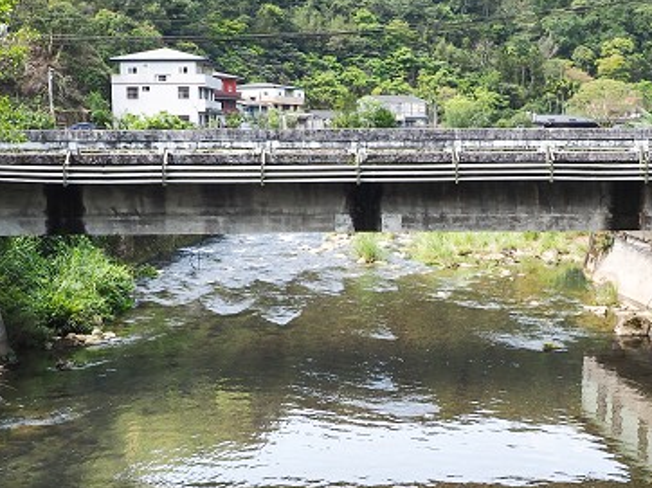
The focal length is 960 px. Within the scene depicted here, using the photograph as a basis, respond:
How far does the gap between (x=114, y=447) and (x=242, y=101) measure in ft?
192

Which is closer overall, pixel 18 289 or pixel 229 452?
pixel 229 452

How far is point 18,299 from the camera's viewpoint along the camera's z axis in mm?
27916

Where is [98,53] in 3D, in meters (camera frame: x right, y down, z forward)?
(-16.07, -13.52, 67.74)

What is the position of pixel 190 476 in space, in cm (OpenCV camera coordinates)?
(-249, 425, 1796)

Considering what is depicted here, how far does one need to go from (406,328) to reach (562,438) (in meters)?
10.2

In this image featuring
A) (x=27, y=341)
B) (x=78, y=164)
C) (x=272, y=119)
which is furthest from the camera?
(x=272, y=119)

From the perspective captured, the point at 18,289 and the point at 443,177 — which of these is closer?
the point at 443,177

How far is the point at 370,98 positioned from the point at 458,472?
193ft

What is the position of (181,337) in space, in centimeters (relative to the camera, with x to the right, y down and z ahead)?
(-430, 276, 2889)

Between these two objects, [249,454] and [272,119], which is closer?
[249,454]

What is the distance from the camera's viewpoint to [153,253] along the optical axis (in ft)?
147

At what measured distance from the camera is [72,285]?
3110 cm

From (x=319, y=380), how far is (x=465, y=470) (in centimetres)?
685

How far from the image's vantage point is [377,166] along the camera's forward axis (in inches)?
875

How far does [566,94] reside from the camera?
7291 cm

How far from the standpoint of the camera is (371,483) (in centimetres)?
1748

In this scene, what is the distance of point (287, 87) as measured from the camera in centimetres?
7888

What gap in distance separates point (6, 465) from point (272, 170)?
8.54 m

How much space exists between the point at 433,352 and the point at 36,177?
1154 centimetres

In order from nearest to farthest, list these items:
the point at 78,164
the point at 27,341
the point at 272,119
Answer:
the point at 78,164 < the point at 27,341 < the point at 272,119

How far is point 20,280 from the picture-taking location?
30015 millimetres

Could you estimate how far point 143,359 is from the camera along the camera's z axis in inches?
1036
